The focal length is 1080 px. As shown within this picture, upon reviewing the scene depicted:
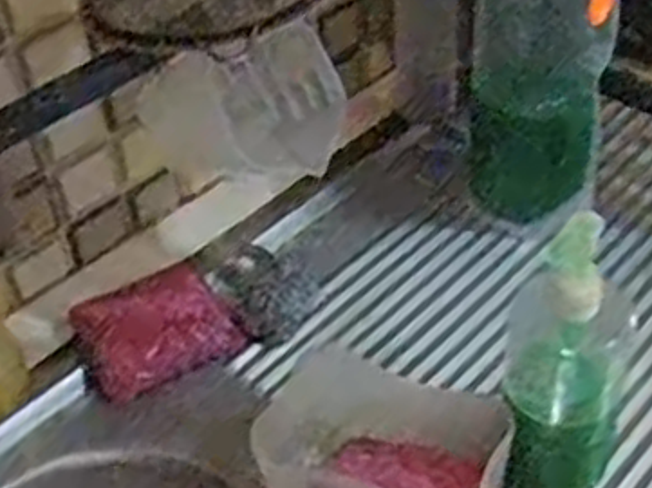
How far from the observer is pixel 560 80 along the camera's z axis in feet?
2.475

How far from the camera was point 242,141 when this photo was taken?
0.796 meters

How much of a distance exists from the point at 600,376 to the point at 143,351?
0.302 m

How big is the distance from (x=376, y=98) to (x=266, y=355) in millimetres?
264

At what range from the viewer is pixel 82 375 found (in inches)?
28.84

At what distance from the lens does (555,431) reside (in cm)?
61.9

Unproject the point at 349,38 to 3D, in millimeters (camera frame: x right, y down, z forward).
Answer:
(20, -176, 923)

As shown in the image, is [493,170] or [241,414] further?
[493,170]

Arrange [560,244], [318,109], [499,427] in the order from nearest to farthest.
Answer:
[560,244], [499,427], [318,109]

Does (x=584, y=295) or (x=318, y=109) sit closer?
(x=584, y=295)

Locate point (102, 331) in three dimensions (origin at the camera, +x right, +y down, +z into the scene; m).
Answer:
(-0.149, 0.058, 0.743)

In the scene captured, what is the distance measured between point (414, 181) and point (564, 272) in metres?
0.275

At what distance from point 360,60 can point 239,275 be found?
0.258 metres

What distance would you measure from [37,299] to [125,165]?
0.118 m

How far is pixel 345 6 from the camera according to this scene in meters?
0.895

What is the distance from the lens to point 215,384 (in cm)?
72.6

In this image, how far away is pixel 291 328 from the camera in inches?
29.99

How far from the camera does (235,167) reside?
814 millimetres

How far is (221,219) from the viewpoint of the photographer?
32.57 inches

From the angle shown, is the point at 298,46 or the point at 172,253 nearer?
the point at 298,46

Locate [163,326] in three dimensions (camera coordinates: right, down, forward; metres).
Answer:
(-0.109, 0.055, 0.749)

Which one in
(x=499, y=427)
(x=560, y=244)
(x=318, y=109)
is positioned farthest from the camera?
(x=318, y=109)

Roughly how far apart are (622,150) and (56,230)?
454mm
